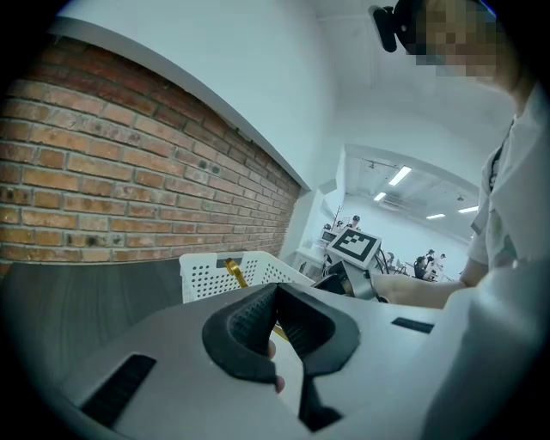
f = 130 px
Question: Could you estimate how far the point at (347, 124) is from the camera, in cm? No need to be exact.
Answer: Close to 132 centimeters.

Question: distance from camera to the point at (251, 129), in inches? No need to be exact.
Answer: Its depth is about 21 inches.

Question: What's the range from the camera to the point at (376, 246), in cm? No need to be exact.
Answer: Its depth is about 16 centimeters.

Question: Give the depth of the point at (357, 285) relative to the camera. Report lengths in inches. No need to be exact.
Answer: I'd estimate 5 inches.

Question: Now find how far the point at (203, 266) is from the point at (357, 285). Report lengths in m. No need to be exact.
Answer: Somewhere around 0.29 meters.

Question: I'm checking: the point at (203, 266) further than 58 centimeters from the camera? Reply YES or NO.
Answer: NO

